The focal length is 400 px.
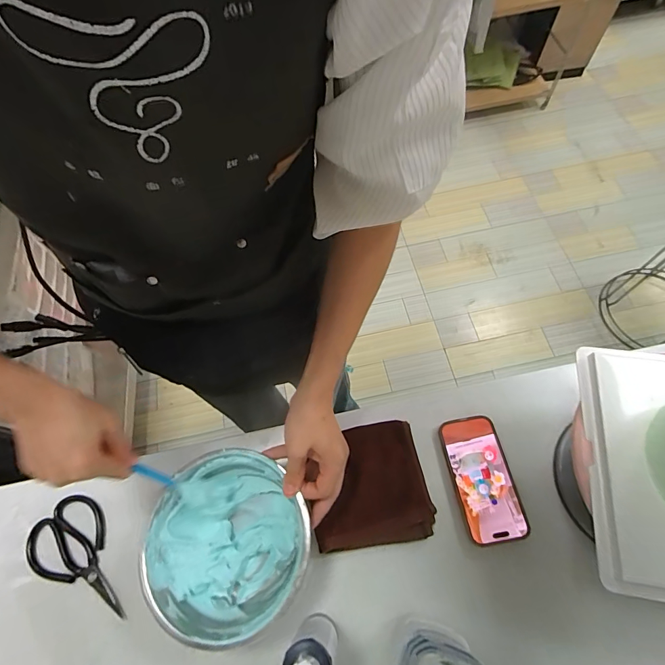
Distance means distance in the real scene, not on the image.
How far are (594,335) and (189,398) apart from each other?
4.656 ft

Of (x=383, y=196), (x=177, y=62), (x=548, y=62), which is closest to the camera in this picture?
(x=177, y=62)

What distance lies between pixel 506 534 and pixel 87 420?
476 millimetres

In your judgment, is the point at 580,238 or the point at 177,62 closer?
the point at 177,62

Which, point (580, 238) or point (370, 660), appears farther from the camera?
point (580, 238)

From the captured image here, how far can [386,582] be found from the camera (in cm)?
48.6

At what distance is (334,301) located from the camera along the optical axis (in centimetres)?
43.7

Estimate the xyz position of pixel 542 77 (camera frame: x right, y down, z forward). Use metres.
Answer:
(0.937, -1.136, 1.763)

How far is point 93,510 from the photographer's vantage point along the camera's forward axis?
20.38 inches

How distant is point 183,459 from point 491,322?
1.202 m

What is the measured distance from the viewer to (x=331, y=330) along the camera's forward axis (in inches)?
17.27

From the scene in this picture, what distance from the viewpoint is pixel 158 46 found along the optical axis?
19.2cm

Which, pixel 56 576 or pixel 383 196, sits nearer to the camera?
pixel 383 196

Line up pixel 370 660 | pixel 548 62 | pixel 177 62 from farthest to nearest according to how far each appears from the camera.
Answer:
pixel 548 62 > pixel 370 660 > pixel 177 62

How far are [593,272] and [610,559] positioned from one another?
1.362 m

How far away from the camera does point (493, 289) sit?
1490 millimetres

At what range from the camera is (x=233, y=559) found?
18.87 inches

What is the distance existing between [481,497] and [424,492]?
0.069m

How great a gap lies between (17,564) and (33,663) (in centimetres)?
11.4

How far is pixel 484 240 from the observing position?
1583mm

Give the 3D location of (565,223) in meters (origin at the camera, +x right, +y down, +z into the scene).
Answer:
(0.926, -0.432, 1.571)

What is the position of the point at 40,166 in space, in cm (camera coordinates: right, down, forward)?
(-19.3, -10.9, 26.2)

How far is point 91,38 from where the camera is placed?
6.94 inches
